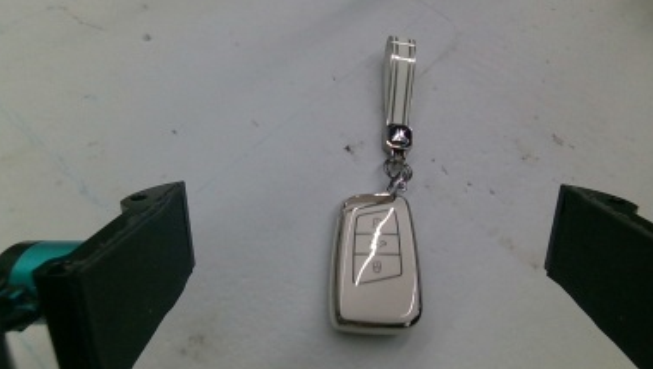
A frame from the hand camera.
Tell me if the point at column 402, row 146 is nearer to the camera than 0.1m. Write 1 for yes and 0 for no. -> 0
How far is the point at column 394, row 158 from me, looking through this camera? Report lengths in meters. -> ~0.213m.
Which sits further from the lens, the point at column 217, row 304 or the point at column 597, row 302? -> The point at column 217, row 304.
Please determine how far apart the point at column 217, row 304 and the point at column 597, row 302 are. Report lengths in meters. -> ~0.141m.
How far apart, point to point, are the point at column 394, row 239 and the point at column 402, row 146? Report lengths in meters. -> ~0.063m.
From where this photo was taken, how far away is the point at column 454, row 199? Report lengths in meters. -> ~0.212m.
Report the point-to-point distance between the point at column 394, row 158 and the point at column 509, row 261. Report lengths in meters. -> ~0.082m.
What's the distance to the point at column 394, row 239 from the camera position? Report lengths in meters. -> ~0.177m.
